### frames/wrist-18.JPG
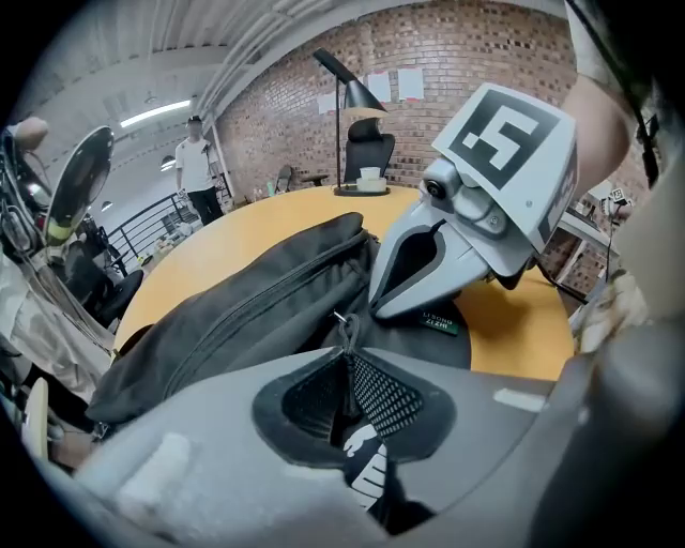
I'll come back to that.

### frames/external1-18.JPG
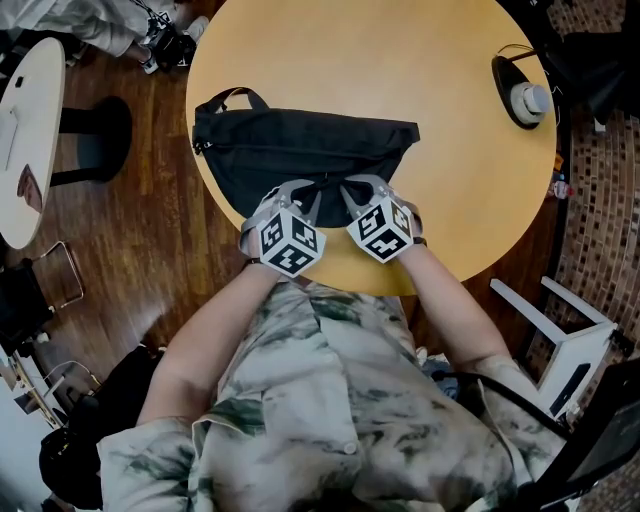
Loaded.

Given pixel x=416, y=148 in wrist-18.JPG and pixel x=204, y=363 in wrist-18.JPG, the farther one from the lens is pixel x=416, y=148 in wrist-18.JPG.
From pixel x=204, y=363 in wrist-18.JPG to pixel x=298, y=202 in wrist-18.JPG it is 56.2 centimeters.
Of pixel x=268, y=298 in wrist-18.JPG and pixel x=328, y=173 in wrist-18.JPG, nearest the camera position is pixel x=268, y=298 in wrist-18.JPG.
